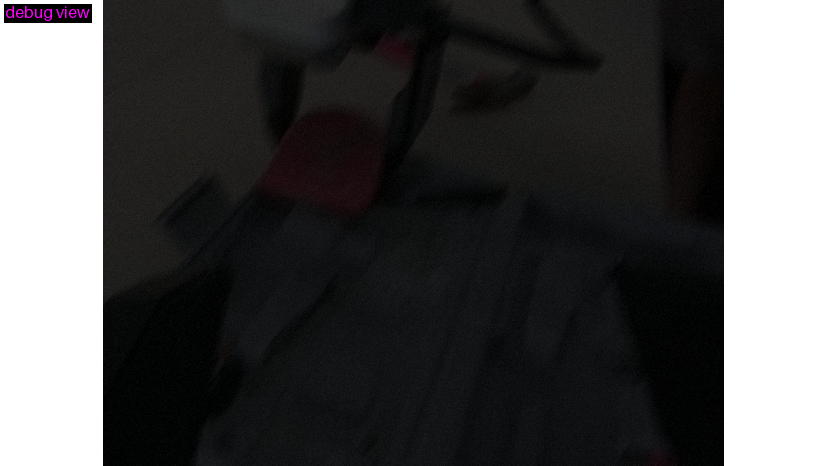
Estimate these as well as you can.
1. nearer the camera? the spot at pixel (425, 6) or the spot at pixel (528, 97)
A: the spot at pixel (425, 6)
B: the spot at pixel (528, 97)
A
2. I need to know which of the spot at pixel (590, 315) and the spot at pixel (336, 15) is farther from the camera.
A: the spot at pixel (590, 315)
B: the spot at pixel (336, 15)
A
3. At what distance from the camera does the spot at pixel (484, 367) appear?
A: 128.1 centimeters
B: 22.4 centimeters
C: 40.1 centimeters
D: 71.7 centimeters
B
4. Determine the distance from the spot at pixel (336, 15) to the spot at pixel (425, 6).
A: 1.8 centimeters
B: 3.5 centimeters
B
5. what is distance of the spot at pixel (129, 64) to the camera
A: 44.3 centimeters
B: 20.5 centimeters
A
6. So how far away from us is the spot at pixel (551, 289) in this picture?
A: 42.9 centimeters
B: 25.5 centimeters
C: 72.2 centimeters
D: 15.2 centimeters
B
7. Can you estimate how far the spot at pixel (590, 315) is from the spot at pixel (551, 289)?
2.0 centimeters.
